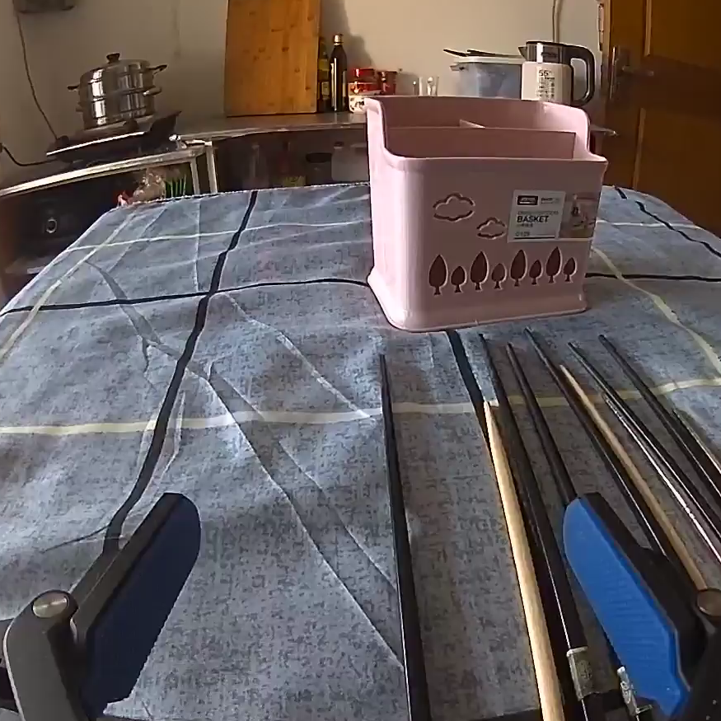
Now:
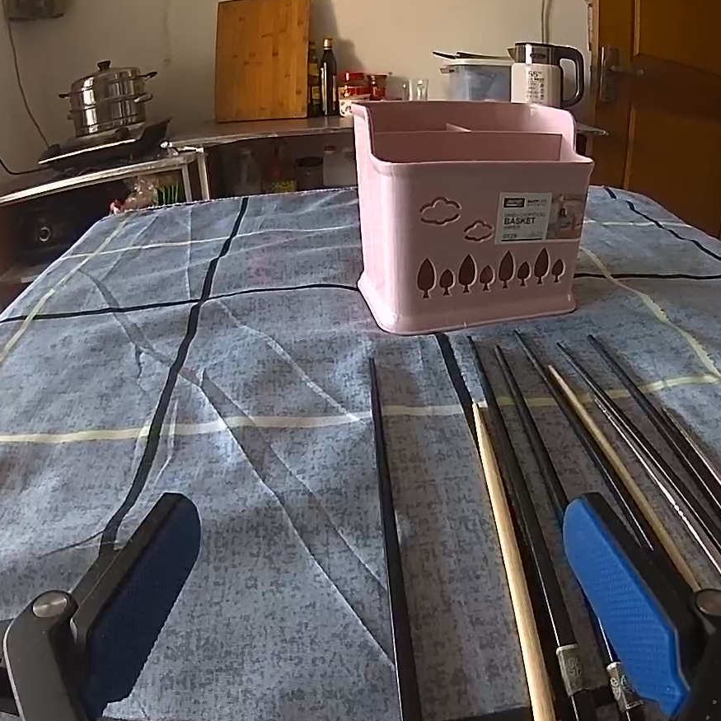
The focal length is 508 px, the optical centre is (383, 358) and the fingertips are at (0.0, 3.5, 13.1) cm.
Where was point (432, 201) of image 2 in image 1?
[445, 197]
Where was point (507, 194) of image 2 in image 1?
[521, 191]
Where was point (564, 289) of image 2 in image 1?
[575, 289]
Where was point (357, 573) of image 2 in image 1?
[366, 572]
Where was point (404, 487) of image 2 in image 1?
[415, 486]
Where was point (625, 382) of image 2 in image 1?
[636, 383]
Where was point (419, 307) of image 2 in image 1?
[431, 304]
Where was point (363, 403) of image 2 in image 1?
[374, 400]
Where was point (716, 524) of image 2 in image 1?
out of view
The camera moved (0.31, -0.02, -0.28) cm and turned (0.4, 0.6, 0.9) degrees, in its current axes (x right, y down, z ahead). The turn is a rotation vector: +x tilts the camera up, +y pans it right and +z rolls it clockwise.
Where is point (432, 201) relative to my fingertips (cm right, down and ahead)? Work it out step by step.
Match in image 1: (445, 197)
Lens distortion: small
With the camera's turn undone = (445, 197) rotated by (-0.4, -0.6, -0.9) degrees = (437, 200)
Parallax in x = 437 - 432 = 5 px, too small to triangulate
Estimated depth ≈ 28.4 cm
Right of the camera ≈ 2.8 cm
Down from the camera ≈ -9.1 cm
Offset = (right, down, depth) - fingertips = (2.8, -9.1, 28.4) - (0.0, 3.5, 13.1) = (2.8, -12.6, 15.3) cm
Is that point where the fingertips would close? no
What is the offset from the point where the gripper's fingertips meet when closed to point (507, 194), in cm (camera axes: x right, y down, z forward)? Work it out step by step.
Match in image 1: (521, 191)
Lens distortion: small
With the camera's turn undone = (521, 191) rotated by (-0.4, -0.6, -0.9) degrees = (512, 193)
Parallax in x = 512 - 507 = 5 px, too small to triangulate
Estimated depth ≈ 29.2 cm
Right of the camera ≈ 7.6 cm
Down from the camera ≈ -10.0 cm
Offset = (right, down, depth) - fingertips = (7.6, -10.0, 29.2) - (0.0, 3.5, 13.1) = (7.6, -13.5, 16.1) cm
Is that point where the fingertips would close? no
